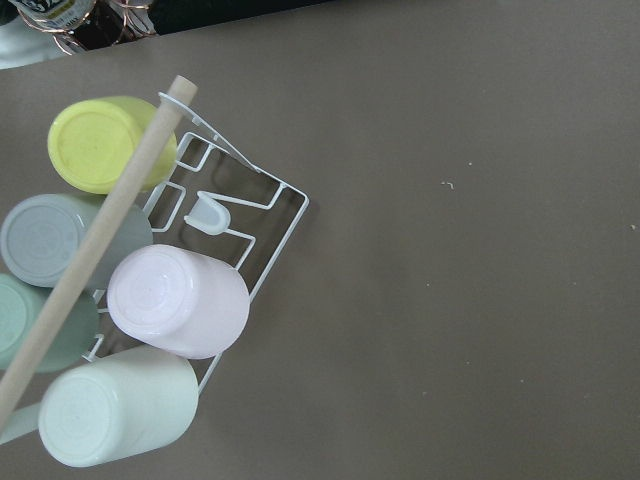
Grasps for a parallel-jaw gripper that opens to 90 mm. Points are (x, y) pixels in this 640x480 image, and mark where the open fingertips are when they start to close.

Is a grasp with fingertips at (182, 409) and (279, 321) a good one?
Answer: No

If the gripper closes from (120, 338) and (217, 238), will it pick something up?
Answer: Yes

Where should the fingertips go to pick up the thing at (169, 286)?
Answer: [[136, 344], [225, 259]]

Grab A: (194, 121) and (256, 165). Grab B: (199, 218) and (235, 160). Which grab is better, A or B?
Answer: A

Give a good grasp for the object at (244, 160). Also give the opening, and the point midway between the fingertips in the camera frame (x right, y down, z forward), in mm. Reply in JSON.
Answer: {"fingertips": [[222, 162], [241, 133]], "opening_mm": 27, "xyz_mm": [-69, -74, 363]}

